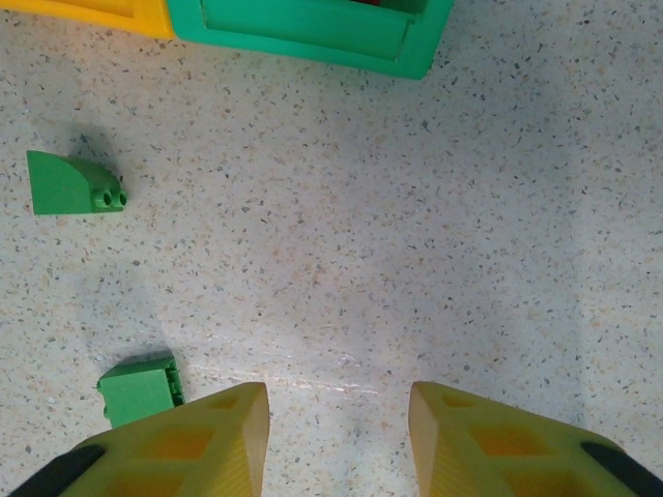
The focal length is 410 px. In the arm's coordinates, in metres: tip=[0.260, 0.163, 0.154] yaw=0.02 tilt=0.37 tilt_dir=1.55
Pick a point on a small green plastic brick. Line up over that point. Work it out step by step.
Small green plastic brick: at (67, 185)
Spot straight below the gripper: (333, 290)
Offset right in the image ≈ -0.129 m
Offset up in the image ≈ 0.060 m
Image right, in the arm's axes = (cos(yaw), sin(yaw)) = (cos(0.02), sin(0.02)) = (1.000, 0.020)
Image up, in the arm's axes = (-sin(yaw), cos(yaw)) = (-0.020, 1.000)
Move = offset right * image right + offset up * image up = -0.129 * (1.000, 0.020) + 0.060 * (-0.020, 1.000) = (-0.130, 0.057) m
Target = tip + move = (0.260, 0.163) + (-0.130, 0.057) = (0.130, 0.220) m
Length of the move = sqrt((-0.130)^2 + 0.057^2) = 0.142 m
Lined up already (within 0.02 m)? 0.142 >= 0.02, so no
